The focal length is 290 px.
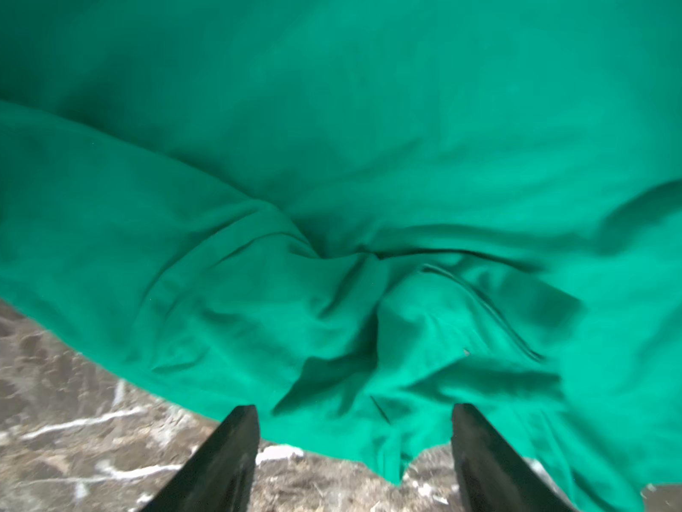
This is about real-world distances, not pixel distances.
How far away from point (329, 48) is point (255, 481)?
8.73 inches

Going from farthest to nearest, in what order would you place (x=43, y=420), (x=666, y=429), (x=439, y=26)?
(x=43, y=420), (x=666, y=429), (x=439, y=26)

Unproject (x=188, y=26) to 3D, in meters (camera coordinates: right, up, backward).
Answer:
(-0.057, 0.080, -0.109)

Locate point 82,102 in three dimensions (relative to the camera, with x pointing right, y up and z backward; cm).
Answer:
(-10.3, 5.8, -11.9)

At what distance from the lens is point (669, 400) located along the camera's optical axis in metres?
0.143

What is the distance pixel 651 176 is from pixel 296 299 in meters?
0.157

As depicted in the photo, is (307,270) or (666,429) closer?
(307,270)

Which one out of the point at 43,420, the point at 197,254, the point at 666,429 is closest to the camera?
the point at 197,254

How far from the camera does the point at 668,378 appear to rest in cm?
14.0

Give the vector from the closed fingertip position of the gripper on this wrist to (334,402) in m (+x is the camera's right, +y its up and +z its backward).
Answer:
(-0.007, -0.013, -0.038)

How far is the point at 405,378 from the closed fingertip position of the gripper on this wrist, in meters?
0.041

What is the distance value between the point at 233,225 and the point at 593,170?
0.498 ft

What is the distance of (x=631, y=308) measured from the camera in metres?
0.131

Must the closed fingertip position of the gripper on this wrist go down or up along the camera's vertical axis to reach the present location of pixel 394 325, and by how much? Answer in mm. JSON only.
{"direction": "up", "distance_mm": 22}

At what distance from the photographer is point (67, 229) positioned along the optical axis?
12.8cm

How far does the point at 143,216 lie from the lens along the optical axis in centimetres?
12.4

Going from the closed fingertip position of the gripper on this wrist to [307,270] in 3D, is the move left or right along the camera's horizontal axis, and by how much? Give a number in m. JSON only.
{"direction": "left", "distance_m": 0.018}

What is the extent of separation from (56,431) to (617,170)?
1.044 feet

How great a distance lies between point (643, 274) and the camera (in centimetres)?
12.6

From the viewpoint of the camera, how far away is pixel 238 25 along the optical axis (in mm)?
108

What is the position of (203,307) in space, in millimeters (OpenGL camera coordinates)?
(-62, -22, -131)

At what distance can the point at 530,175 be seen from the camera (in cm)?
11.6

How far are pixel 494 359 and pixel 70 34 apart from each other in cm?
21.3

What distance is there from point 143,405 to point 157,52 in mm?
167

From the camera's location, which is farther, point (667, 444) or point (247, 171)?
point (667, 444)

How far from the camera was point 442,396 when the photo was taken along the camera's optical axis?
133mm
